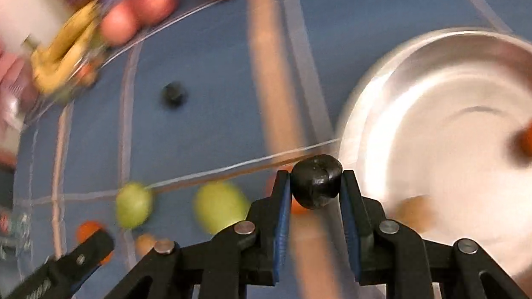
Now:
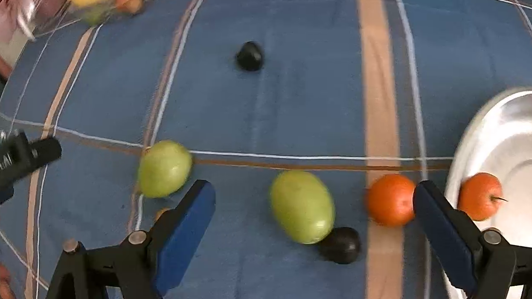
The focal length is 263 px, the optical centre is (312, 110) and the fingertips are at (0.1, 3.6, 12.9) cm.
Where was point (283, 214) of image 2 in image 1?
[205, 220]
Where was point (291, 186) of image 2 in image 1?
[207, 196]
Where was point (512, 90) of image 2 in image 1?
[405, 44]
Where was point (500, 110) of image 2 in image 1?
[396, 70]
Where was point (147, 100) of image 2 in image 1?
[116, 154]
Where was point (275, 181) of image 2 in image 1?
[196, 195]
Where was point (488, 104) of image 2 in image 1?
[372, 70]
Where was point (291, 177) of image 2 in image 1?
[207, 189]
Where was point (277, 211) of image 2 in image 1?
[198, 219]
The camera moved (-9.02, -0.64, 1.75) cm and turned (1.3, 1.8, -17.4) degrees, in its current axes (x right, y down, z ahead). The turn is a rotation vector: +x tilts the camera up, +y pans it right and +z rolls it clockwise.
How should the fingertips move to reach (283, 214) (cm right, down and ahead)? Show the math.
Same point in image 1: (205, 220)
Lens distortion: too large to triangulate
Estimated depth ~ 15.2 cm
Right of the camera ~ -1.8 cm
Down from the camera ~ 6.4 cm
From the fingertips = (right, down, depth) - fingertips = (-1.8, 6.4, 15.2) - (0.1, 3.6, 12.9) = (-1.9, 2.8, 2.3) cm
Between the fingers? no
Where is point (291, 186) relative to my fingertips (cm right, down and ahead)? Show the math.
Same point in image 1: (207, 196)
Lens distortion: too large to triangulate
Estimated depth ~ 15.9 cm
Right of the camera = (x - centre x) * depth / focal length = (291 - 312) * 15.9 / 263 = -1.3 cm
Down from the camera = (y - centre y) * depth / focal length = (186 - 110) * 15.9 / 263 = 4.6 cm
From the fingertips = (right, down, depth) - fingertips = (-1.3, 4.6, 15.9) - (0.1, 3.6, 12.9) = (-1.4, 1.0, 3.0) cm
Between the fingers? no
